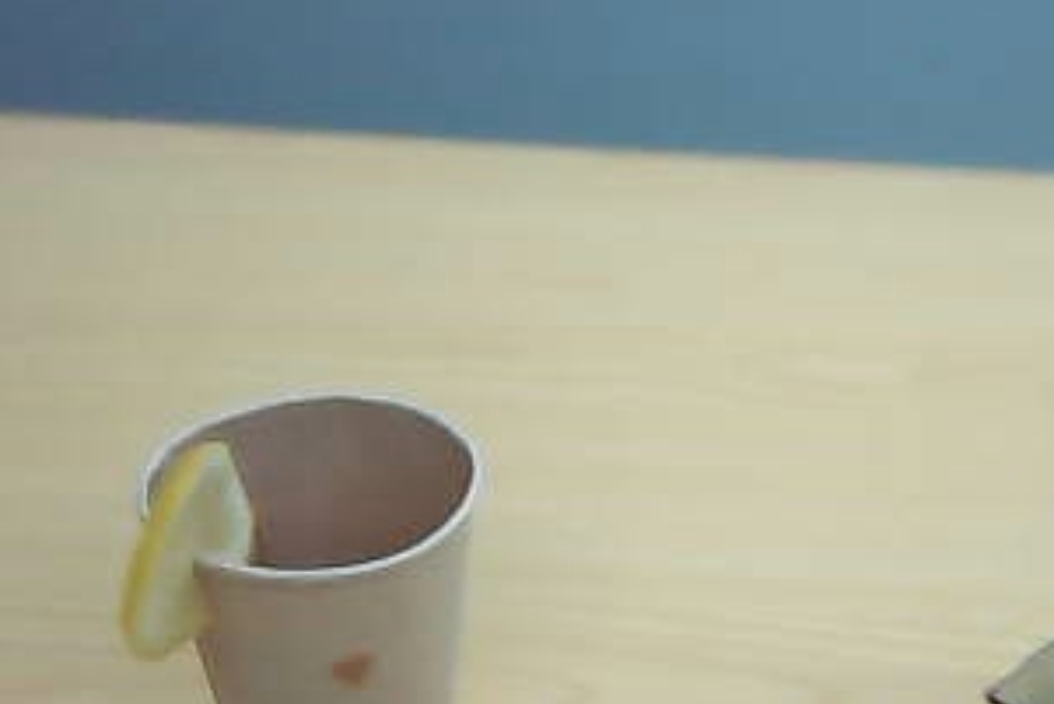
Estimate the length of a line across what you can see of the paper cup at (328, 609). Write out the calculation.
True size: about 6.3 cm
Edges: (205, 654), (465, 560)
Apparent size = sqrt((465 - 205)^2 + (654 - 560)^2) = 276 px
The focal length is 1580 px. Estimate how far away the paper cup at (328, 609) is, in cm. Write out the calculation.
Distance = focal length * true size / apparent size = 1580 * 6.3 / 276 = 36.1 cm
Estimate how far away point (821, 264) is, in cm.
67.6
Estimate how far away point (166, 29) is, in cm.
72.6
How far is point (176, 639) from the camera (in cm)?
34.3
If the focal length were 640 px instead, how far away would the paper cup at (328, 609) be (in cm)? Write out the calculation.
Distance = focal length * true size / apparent size = 640 * 6.3 / 276 = 14.6 cm
